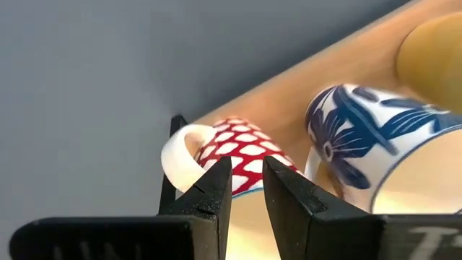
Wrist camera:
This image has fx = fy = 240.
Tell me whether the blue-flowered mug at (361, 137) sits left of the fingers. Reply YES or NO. NO.
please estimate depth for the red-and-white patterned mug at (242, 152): The z-distance from the camera to the red-and-white patterned mug at (242, 152) is 15.6 cm.
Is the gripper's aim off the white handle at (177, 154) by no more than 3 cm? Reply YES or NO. NO.
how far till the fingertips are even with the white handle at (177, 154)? Ignoring sideways offset, the white handle at (177, 154) is ahead of the fingertips along the gripper's pointing direction by 3.3 cm.
